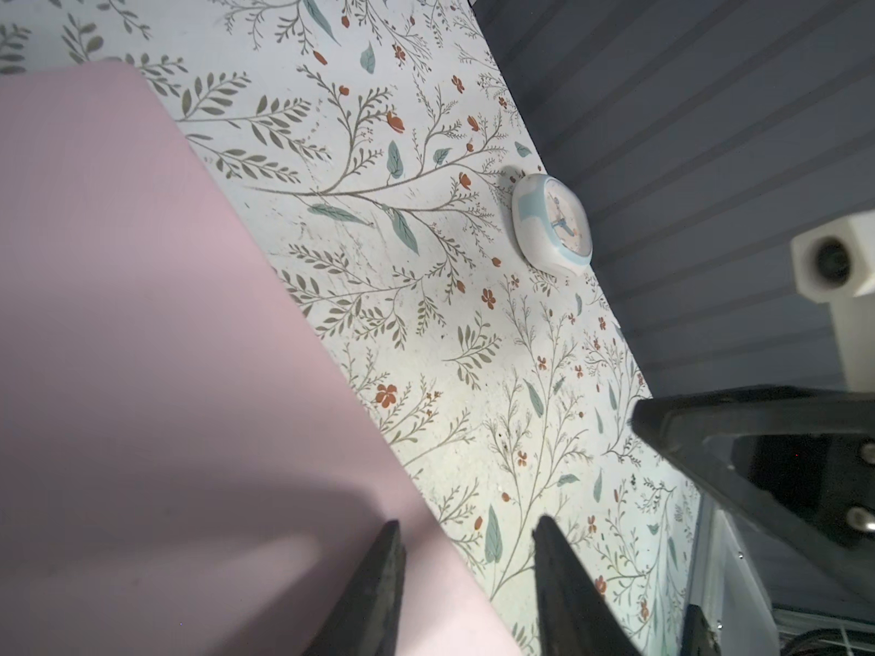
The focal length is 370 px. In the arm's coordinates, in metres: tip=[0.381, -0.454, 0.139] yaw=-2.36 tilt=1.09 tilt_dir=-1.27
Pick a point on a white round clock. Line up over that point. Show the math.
White round clock: pixel (549, 220)
Spot straight below the gripper: (433, 539)
Gap right in the picture ≈ 0.170 m
Gap up in the picture ≈ 0.238 m
Picture right, in the arm's axes = (cos(yaw), sin(yaw)) = (cos(-2.36), sin(-2.36)) = (-0.710, -0.704)
Picture up, in the arm's axes = (-sin(yaw), cos(yaw)) = (0.704, -0.710)
Move = gap right · picture right + gap up · picture up = 0.170 · (-0.710, -0.704) + 0.238 · (0.704, -0.710) = (0.047, -0.289) m
Goal = tip + move = (0.381, -0.454) + (0.047, -0.289) = (0.428, -0.743) m
Length of the move = √(0.047² + (-0.289)²) = 0.293 m
Lined up already (within 0.02 m)? 0.293 ≥ 0.02, so no
